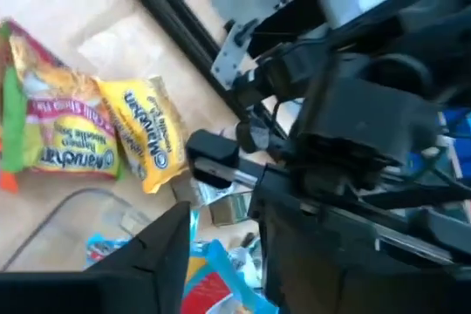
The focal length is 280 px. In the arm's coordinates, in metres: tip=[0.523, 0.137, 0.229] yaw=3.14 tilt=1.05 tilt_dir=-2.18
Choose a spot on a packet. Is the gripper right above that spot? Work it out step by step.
Packet: at (146, 118)
Spot straight below the gripper: (38, 256)
Gap right in the image ≈ 0.056 m
Gap up in the image ≈ 0.141 m
Image right, in the arm's axes = (cos(yaw), sin(yaw)) = (cos(3.14), sin(3.14)) = (-1.000, 0.002)
Image up, in the arm's axes = (-sin(yaw), cos(yaw)) = (-0.002, -1.000)
Move = gap right · image right + gap up · image up = 0.056 · (-1.000, 0.002) + 0.141 · (-0.002, -1.000) = (-0.056, -0.141) m
Target = tip + move = (0.523, 0.137) + (-0.056, -0.141) = (0.467, -0.004) m
Length of the move = √((-0.056)² + (-0.141)²) = 0.152 m
Lined up (within 0.02 m)? 0.152 ≥ 0.02, so no
